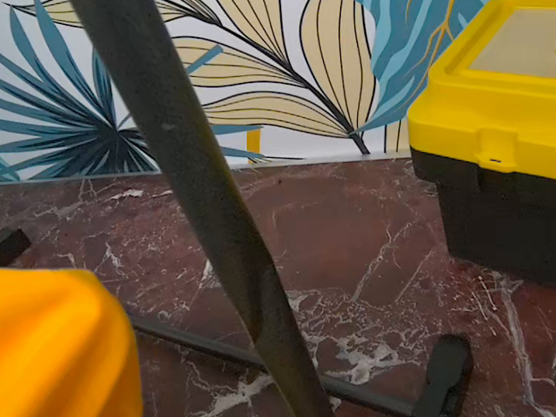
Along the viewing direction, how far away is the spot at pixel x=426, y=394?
~36.9 cm
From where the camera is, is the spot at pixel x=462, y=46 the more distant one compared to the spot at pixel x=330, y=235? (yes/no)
no
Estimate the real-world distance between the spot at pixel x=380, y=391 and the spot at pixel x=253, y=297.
~27.4 cm
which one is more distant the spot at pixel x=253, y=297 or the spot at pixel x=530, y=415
the spot at pixel x=530, y=415
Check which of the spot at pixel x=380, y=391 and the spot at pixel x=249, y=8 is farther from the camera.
the spot at pixel x=249, y=8
